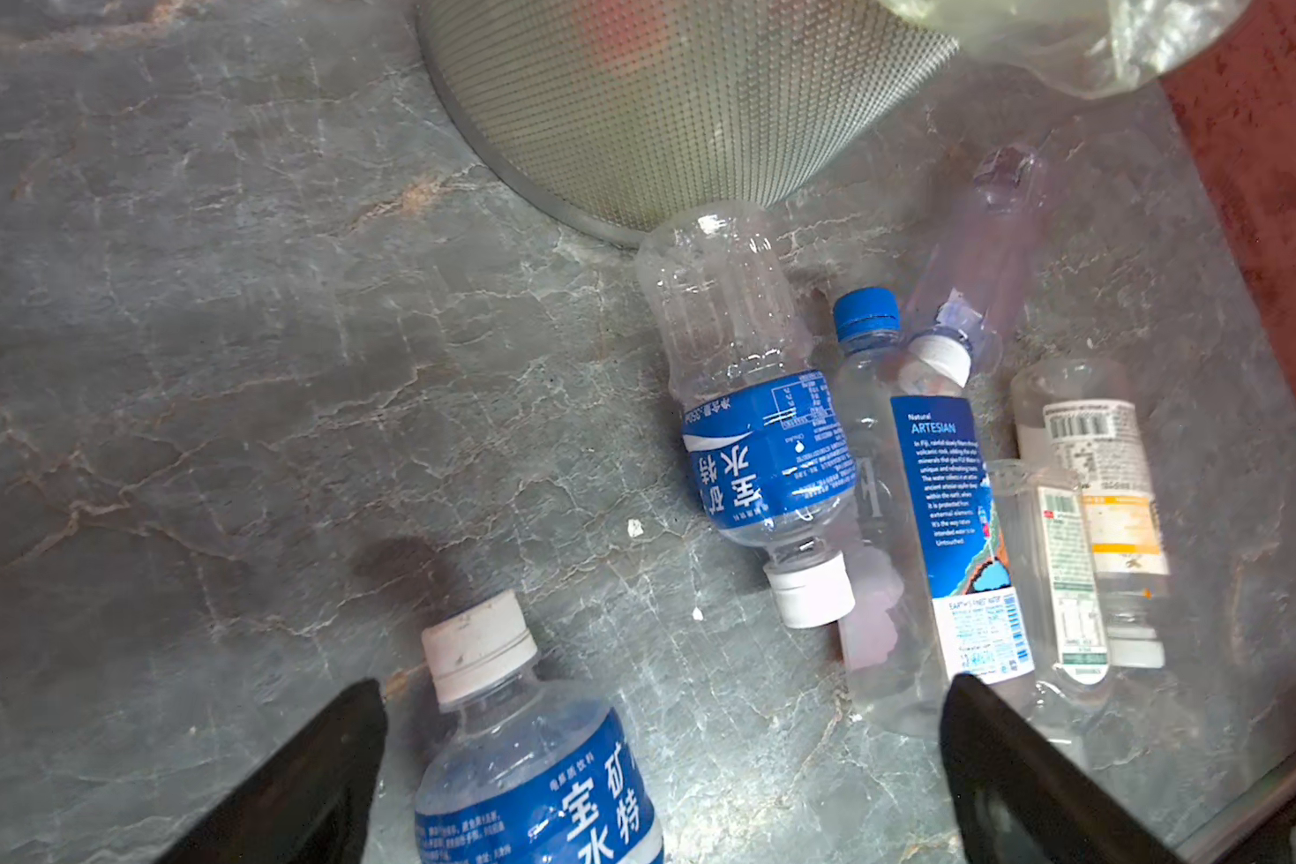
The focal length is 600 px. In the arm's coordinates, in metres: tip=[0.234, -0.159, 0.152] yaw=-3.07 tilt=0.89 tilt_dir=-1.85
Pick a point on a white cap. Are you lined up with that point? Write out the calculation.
White cap: pixel (477, 646)
Where the gripper would land, going straight down: (525, 665)
Offset right in the picture: about -0.015 m
Offset up in the picture: about 0.006 m
Picture right, in the arm's axes = (cos(yaw), sin(yaw)) = (cos(-3.07), sin(-3.07)) = (-0.997, -0.072)
Picture up, in the arm's axes = (-sin(yaw), cos(yaw)) = (0.072, -0.997)
Move = offset right * picture right + offset up * picture up = -0.015 * (-0.997, -0.072) + 0.006 * (0.072, -0.997) = (0.015, -0.005) m
Goal = tip + move = (0.234, -0.159) + (0.015, -0.005) = (0.249, -0.164) m
Length of the move = sqrt(0.015^2 + (-0.005)^2) = 0.016 m
Lined up (within 0.02 m)? 0.016 < 0.02, so yes
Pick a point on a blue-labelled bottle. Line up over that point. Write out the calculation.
Blue-labelled bottle: pixel (760, 425)
Where the gripper would land, going straight down: (525, 665)
Offset right in the picture: about 0.079 m
Offset up in the picture: about 0.076 m
Picture right, in the arm's axes = (cos(yaw), sin(yaw)) = (cos(-3.07), sin(-3.07)) = (-0.997, -0.072)
Picture up, in the arm's axes = (-sin(yaw), cos(yaw)) = (0.072, -0.997)
Move = offset right * picture right + offset up * picture up = 0.079 * (-0.997, -0.072) + 0.076 * (0.072, -0.997) = (-0.073, -0.081) m
Goal = tip + move = (0.234, -0.159) + (-0.073, -0.081) = (0.161, -0.240) m
Length of the move = sqrt((-0.073)^2 + (-0.081)^2) = 0.109 m
Lined up to begin with (within 0.02 m)? 0.109 >= 0.02, so no
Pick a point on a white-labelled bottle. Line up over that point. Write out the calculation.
White-labelled bottle: pixel (1071, 395)
Where the gripper would land, going straight down: (525, 665)
Offset right in the picture: about 0.290 m
Offset up in the picture: about 0.117 m
Picture right, in the arm's axes = (cos(yaw), sin(yaw)) = (cos(-3.07), sin(-3.07)) = (-0.997, -0.072)
Picture up, in the arm's axes = (-sin(yaw), cos(yaw)) = (0.072, -0.997)
Move = offset right * picture right + offset up * picture up = 0.290 * (-0.997, -0.072) + 0.117 * (0.072, -0.997) = (-0.281, -0.138) m
Goal = tip + move = (0.234, -0.159) + (-0.281, -0.138) = (-0.047, -0.297) m
Length of the move = sqrt((-0.281)^2 + (-0.138)^2) = 0.313 m
Lined up to begin with (within 0.02 m)? 0.313 >= 0.02, so no
